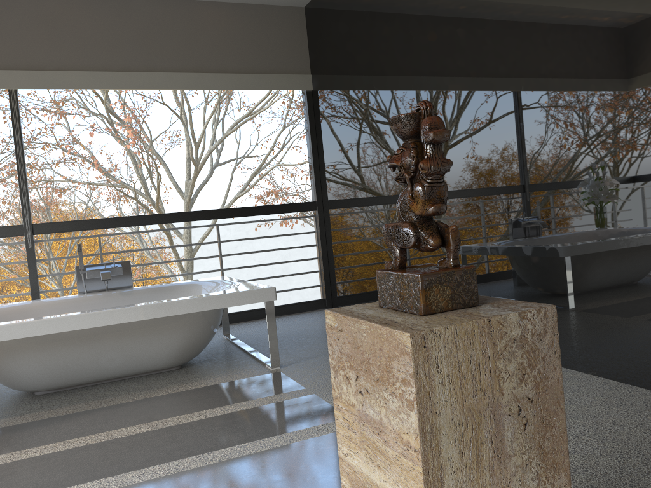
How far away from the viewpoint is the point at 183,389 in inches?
126

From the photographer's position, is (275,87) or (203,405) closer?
(203,405)

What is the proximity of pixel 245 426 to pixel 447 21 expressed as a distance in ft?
8.75

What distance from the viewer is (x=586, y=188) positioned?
2.68 meters

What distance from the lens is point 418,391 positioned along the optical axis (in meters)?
0.84

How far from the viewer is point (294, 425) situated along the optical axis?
2.46 m

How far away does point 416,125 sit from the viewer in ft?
3.34

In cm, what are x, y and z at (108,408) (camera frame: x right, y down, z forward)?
(-114, 90, 297)

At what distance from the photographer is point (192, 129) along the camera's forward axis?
56.4 feet

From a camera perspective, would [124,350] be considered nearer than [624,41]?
No

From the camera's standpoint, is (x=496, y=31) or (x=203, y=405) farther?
(x=496, y=31)

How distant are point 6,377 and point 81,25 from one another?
3.04 m

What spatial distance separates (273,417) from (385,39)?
9.58 ft

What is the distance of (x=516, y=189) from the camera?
10.2 feet

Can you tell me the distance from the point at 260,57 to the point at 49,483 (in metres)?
4.24

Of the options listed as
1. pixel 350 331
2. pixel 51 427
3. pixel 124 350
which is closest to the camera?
pixel 350 331

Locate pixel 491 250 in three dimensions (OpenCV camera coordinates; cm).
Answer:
(99, 7, 336)

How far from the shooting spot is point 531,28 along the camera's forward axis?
9.52 ft

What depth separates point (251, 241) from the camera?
716cm

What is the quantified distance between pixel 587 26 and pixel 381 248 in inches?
94.5

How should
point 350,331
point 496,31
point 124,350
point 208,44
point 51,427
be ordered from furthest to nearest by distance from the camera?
point 208,44, point 124,350, point 496,31, point 51,427, point 350,331

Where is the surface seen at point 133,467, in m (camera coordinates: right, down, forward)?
(-0.74, 0.88, 2.17)

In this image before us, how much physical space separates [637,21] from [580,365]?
5.30ft
